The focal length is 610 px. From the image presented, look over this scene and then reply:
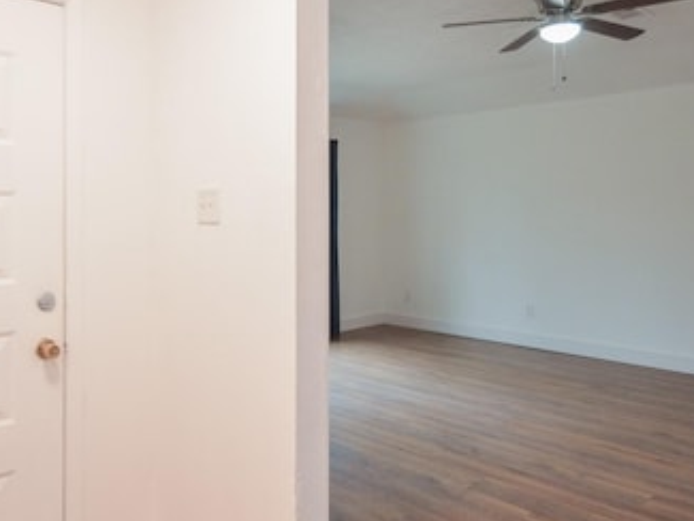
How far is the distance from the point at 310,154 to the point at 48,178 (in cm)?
88

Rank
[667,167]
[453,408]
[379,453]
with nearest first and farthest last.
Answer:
[379,453], [453,408], [667,167]

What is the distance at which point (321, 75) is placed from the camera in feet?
5.87

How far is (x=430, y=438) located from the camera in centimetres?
387

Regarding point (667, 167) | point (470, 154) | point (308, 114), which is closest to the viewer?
point (308, 114)

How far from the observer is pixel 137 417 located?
2.18 meters

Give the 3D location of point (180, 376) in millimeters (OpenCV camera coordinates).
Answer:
(-605, 416, 2156)

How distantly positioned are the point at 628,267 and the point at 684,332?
2.17ft

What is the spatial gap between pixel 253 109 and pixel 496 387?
3.79 m

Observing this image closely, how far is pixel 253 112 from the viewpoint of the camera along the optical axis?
5.99 feet

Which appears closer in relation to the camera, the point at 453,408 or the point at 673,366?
the point at 453,408

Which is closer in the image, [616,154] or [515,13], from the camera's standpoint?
[515,13]

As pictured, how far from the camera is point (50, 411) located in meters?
1.93

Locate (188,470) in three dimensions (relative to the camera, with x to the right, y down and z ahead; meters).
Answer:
(-0.56, 0.73, 2.13)

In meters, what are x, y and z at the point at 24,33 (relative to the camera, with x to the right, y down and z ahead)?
(-1.03, -0.73, 1.79)

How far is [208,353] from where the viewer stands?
6.69 feet

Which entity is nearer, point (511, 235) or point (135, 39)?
point (135, 39)

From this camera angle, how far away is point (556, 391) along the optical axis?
500 cm

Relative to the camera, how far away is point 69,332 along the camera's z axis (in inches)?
76.7

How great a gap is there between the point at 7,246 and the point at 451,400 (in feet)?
11.6

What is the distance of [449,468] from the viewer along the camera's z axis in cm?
343

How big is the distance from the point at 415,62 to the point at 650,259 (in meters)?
2.75

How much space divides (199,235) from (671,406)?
3.95 metres
